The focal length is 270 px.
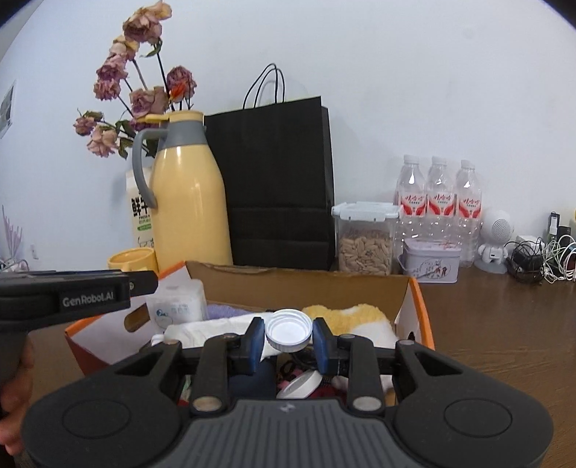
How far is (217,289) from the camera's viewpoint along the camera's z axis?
0.386m

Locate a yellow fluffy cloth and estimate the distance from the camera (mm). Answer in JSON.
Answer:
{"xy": [347, 314], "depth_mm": 253}

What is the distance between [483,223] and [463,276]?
12.9 centimetres

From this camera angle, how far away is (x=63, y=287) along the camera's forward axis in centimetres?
9.1

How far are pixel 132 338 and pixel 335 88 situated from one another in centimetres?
58.7

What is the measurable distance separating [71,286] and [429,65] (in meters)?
0.674

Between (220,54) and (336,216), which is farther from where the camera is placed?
(220,54)

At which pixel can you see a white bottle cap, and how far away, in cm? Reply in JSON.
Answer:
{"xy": [289, 331], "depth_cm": 12.7}

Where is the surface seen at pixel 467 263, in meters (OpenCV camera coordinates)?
(0.384, 0.054, 0.489)

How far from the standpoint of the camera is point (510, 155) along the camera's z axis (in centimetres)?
44.6

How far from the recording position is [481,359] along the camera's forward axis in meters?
0.225

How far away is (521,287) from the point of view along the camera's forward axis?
1.220 ft

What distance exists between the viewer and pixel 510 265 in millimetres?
451

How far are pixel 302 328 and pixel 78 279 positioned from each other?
0.377 ft

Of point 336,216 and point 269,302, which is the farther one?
point 336,216

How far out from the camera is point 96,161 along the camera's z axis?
75.3cm

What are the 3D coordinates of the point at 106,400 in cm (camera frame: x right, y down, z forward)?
(-4.4, 3.8, 4.4)

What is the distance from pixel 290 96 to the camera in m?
0.557

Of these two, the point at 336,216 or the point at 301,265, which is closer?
the point at 336,216
